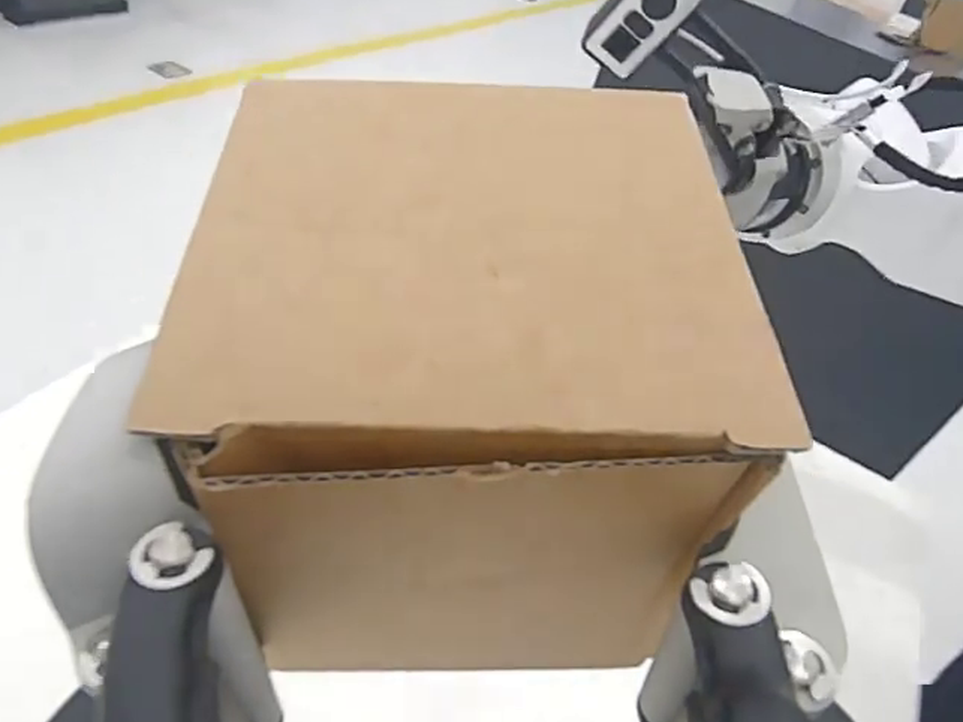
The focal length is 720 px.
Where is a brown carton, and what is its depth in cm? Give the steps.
Pixel: (468, 378)
Edge pixels: (146, 375), (787, 375)
Size in the image = 787 - 146 = 641 px
Actual size ≈ 8.4 cm
Depth = focal length · actual size / size in the image = 720 · 8.4 / 641 = 9.4 cm
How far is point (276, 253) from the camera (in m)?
0.105
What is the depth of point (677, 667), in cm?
9.6
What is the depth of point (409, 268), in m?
0.104
